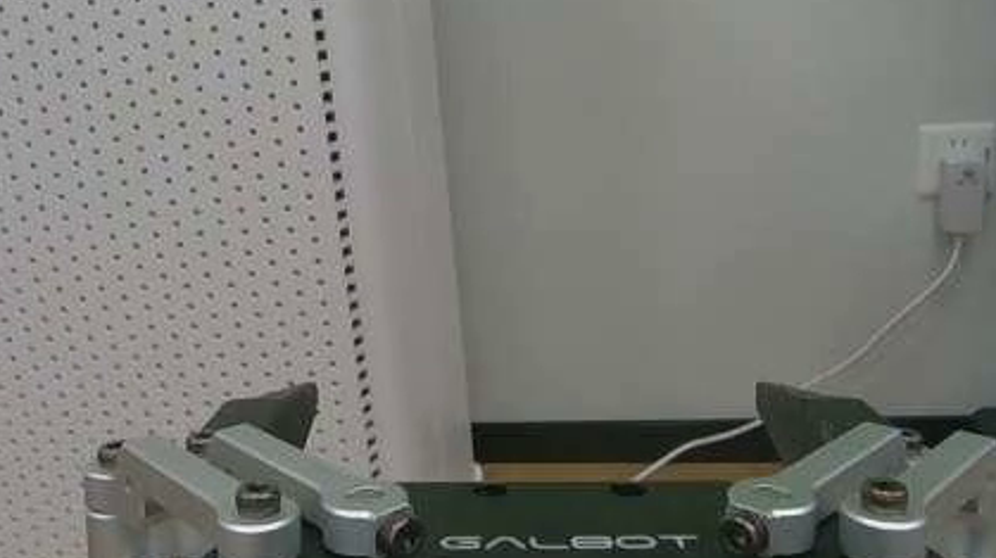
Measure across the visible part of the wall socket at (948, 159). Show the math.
Physical size ≈ 8.2 cm
Edge pixels: (918, 159), (994, 159)
Size in pixels = 994 - 918 = 76 px
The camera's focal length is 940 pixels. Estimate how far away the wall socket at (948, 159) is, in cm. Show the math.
Distance = focal length · physical size / size in pixels = 940 · 8.2 / 76 = 101.4 cm
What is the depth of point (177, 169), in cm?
65.8
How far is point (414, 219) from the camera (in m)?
0.76
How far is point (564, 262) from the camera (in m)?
1.17
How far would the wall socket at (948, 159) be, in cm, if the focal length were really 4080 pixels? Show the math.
Distance = focal length · physical size / size in pixels = 4080 · 8.2 / 76 = 440.2 cm
